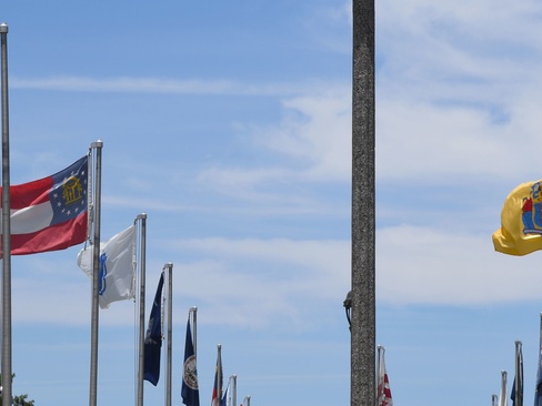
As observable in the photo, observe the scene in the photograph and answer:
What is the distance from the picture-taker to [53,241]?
88.4 feet

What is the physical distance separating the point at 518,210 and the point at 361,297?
1398cm

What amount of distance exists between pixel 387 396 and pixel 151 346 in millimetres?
19934

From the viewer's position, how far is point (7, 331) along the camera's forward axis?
76.9 ft

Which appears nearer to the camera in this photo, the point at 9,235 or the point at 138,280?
the point at 9,235

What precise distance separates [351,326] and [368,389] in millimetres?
593

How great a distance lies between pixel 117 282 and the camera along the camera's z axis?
33.7 m

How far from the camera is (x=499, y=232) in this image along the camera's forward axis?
26.9m

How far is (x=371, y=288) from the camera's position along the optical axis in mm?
13142

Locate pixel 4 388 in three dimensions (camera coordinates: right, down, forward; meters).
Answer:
(-3.92, 2.74, 23.79)

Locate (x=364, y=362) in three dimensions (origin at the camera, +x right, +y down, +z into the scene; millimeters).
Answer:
(766, 1301, 13050)

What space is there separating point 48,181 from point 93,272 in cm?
418

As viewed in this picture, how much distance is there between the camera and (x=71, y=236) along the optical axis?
27019 millimetres

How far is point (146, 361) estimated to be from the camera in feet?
130

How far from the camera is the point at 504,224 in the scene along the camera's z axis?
1053 inches

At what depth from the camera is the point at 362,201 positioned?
13301 millimetres

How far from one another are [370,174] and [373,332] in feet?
4.37

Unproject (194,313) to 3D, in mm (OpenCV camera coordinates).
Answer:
(-2170, 3157, 45862)

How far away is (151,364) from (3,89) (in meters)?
17.6
